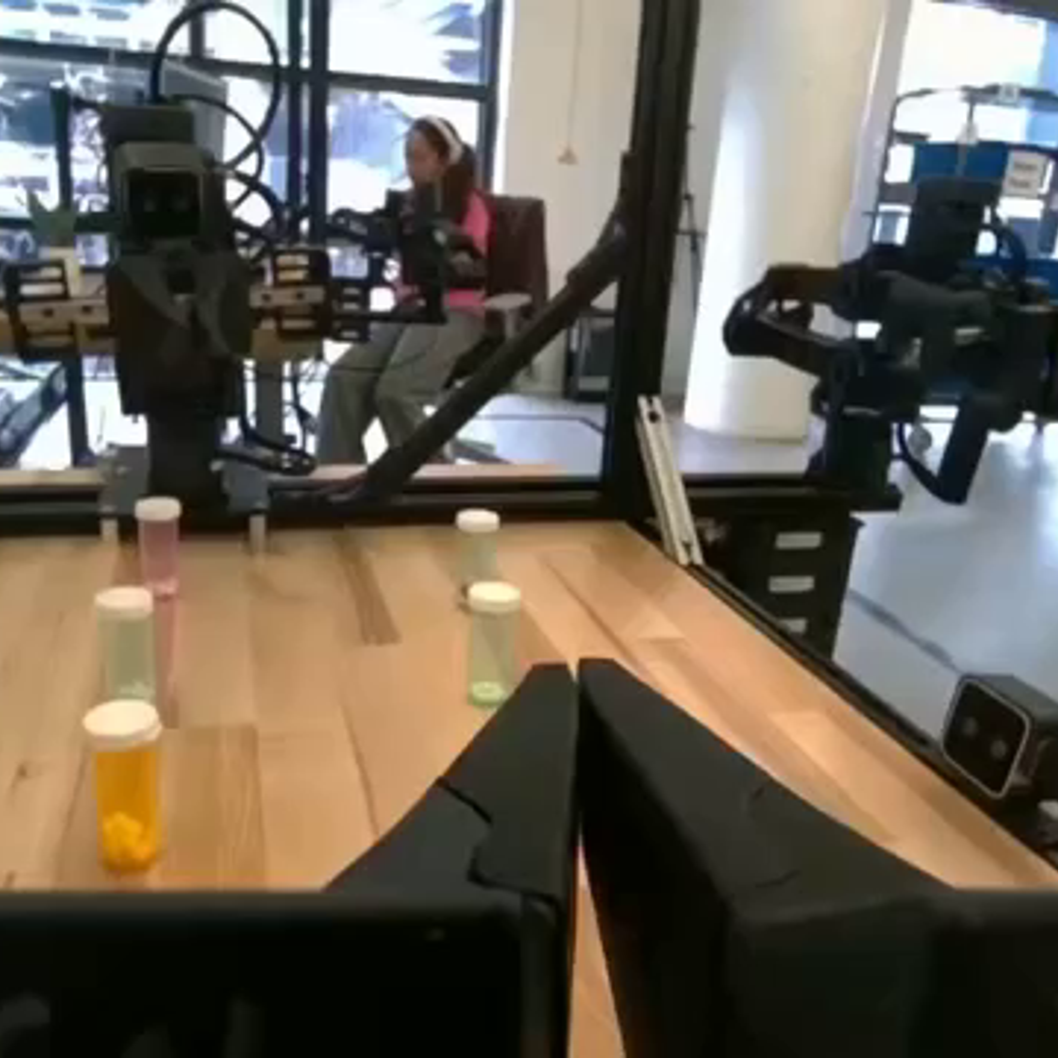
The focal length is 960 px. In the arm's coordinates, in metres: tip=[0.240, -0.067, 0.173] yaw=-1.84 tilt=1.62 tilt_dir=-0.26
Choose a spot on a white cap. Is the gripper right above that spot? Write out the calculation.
White cap: at (124, 721)
Going straight down, the gripper lands: below the image
Error right in the image ≈ -0.137 m
Error up in the image ≈ 0.213 m
Image right, in the arm's axes = (cos(yaw), sin(yaw)) = (cos(-1.84), sin(-1.84)) = (-0.266, -0.964)
Image up, in the arm's axes = (-sin(yaw), cos(yaw)) = (0.964, -0.266)
Move = error right * image right + error up * image up = -0.137 * (-0.266, -0.964) + 0.213 * (0.964, -0.266) = (0.242, 0.075) m
Target = tip + move = (0.240, -0.067) + (0.242, 0.075) = (0.482, 0.008) m
Distance to move = sqrt(0.242^2 + 0.075^2) = 0.253 m
Lined up (within 0.02 m)? 0.253 >= 0.02, so no
